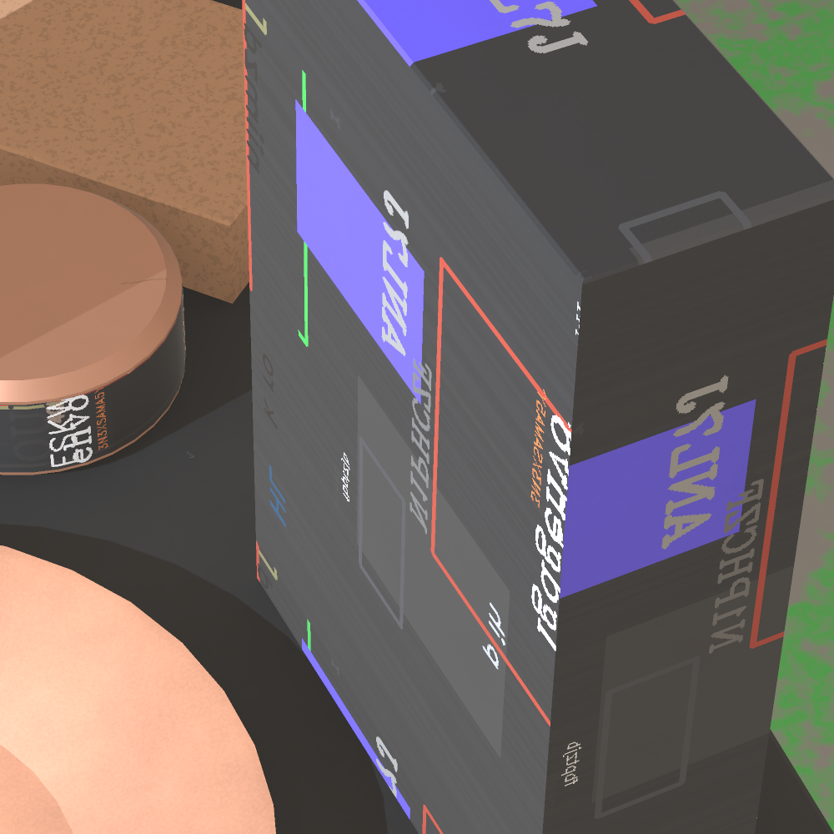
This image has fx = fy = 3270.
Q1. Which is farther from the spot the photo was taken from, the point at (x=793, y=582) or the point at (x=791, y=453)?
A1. point at (x=793, y=582)

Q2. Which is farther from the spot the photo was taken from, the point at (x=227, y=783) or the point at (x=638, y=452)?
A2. point at (x=227, y=783)

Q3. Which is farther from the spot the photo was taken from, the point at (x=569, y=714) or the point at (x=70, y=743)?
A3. point at (x=70, y=743)

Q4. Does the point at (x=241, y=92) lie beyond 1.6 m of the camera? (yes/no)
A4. no

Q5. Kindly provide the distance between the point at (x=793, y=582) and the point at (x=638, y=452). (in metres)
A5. 1.22

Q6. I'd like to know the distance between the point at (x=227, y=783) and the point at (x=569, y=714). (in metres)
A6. 0.13

